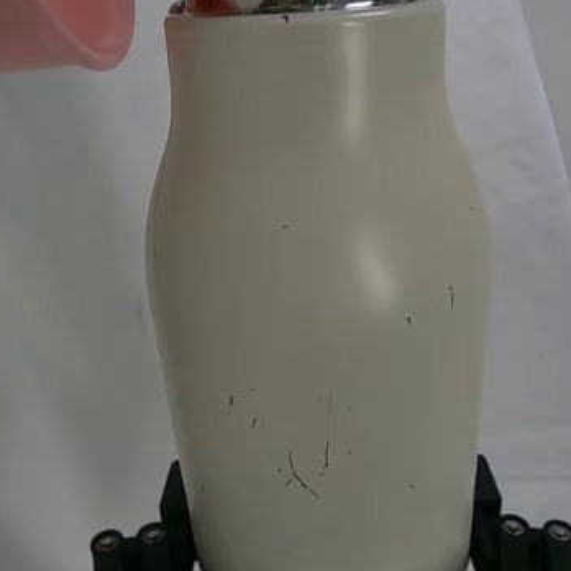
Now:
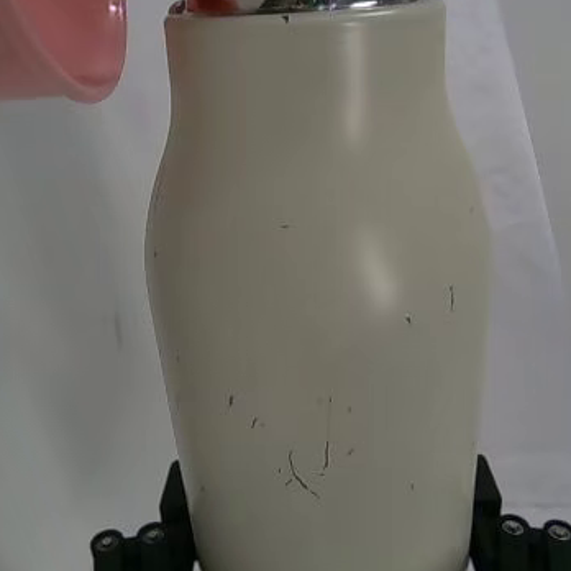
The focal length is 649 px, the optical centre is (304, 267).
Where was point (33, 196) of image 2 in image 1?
[50, 182]
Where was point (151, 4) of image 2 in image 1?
out of view
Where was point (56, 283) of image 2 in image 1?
[77, 268]
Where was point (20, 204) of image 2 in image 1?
[37, 190]
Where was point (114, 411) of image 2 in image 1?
[139, 394]
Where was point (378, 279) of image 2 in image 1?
moved
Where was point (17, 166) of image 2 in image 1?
[32, 152]
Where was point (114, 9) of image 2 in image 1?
out of view
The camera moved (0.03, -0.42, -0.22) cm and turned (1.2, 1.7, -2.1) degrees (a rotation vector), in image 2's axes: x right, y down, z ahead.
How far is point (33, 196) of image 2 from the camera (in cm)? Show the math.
Match in image 1: (50, 182)
Lens distortion: small
With the camera's turn undone = (50, 182) rotated by (-1.2, -1.7, 2.1) degrees = (31, 185)
Shift in y = 185 − 196 = -11 px
Pixels from centre = 185 − 267 = -82 px
Depth = (focal length × move down − pixels from centre × move ahead) ÷ shift = (649 × (-0.42) − (-82) × (-0.22)) ÷ (-11) = (-272.58 − 18.04) ÷ (-11) = -290.62 ÷ (-11) = 26.4 cm
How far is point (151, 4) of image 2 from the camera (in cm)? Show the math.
Match in image 1: out of view, so can't triangulate
Depth by eye ≈ 49.6 cm
